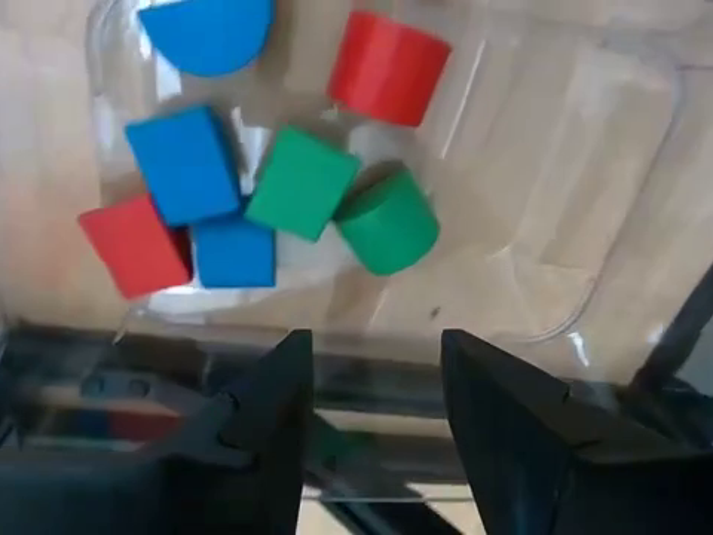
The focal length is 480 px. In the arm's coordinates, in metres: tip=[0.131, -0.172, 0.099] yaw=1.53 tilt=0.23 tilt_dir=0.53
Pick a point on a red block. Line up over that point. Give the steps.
Red block: at (143, 250)
Going straight down, the gripper lands at: (328, 212)
Offset right in the image ~ -0.070 m
Offset up in the image ~ -0.012 m
Image right, in the arm's axes = (cos(yaw), sin(yaw)) = (cos(1.53), sin(1.53)) = (0.041, 0.999)
Image up, in the arm's axes = (-sin(yaw), cos(yaw)) = (-0.999, 0.041)
Move = offset right * image right + offset up * image up = -0.070 * (0.041, 0.999) + (-0.012) * (-0.999, 0.041) = (0.009, -0.070) m
Goal = tip + move = (0.131, -0.172) + (0.009, -0.070) = (0.140, -0.242) m
Distance to move = sqrt(0.009**2 + (-0.070)**2) = 0.071 m
Lined up to begin with (within 0.02 m)? 0.071 >= 0.02, so no
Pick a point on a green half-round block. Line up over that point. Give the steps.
Green half-round block: at (388, 225)
Going straight down, the gripper lands at: (328, 212)
Offset right in the image ~ 0.023 m
Offset up in the image ~ -0.007 m
Image right, in the arm's axes = (cos(yaw), sin(yaw)) = (cos(1.53), sin(1.53)) = (0.041, 0.999)
Image up, in the arm's axes = (-sin(yaw), cos(yaw)) = (-0.999, 0.041)
Move = offset right * image right + offset up * image up = 0.023 * (0.041, 0.999) + (-0.007) * (-0.999, 0.041) = (0.008, 0.023) m
Goal = tip + move = (0.131, -0.172) + (0.008, 0.023) = (0.139, -0.149) m
Distance to move = sqrt(0.008**2 + 0.023**2) = 0.024 m
Lined up to begin with (within 0.02 m)? 0.024 >= 0.02, so no
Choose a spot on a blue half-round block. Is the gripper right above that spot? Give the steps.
Blue half-round block: at (207, 34)
Going straight down, the gripper lands at: (328, 212)
Offset right in the image ~ -0.036 m
Offset up in the image ~ 0.061 m
Image right, in the arm's axes = (cos(yaw), sin(yaw)) = (cos(1.53), sin(1.53)) = (0.041, 0.999)
Image up, in the arm's axes = (-sin(yaw), cos(yaw)) = (-0.999, 0.041)
Move = offset right * image right + offset up * image up = -0.036 * (0.041, 0.999) + 0.061 * (-0.999, 0.041) = (-0.062, -0.033) m
Goal = tip + move = (0.131, -0.172) + (-0.062, -0.033) = (0.069, -0.205) m
Distance to move = sqrt((-0.062)**2 + (-0.033)**2) = 0.070 m
Lined up (within 0.02 m)? 0.070 >= 0.02, so no
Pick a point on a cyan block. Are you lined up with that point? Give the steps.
Cyan block: at (177, 141)
Going straight down, the gripper lands at: (328, 212)
Offset right in the image ~ -0.050 m
Offset up in the image ~ 0.028 m
Image right, in the arm's axes = (cos(yaw), sin(yaw)) = (cos(1.53), sin(1.53)) = (0.041, 0.999)
Image up, in the arm's axes = (-sin(yaw), cos(yaw)) = (-0.999, 0.041)
Move = offset right * image right + offset up * image up = -0.050 * (0.041, 0.999) + 0.028 * (-0.999, 0.041) = (-0.030, -0.049) m
Goal = tip + move = (0.131, -0.172) + (-0.030, -0.049) = (0.101, -0.221) m
Distance to move = sqrt((-0.030)**2 + (-0.049)**2) = 0.057 m
Lined up (within 0.02 m)? 0.057 >= 0.02, so no
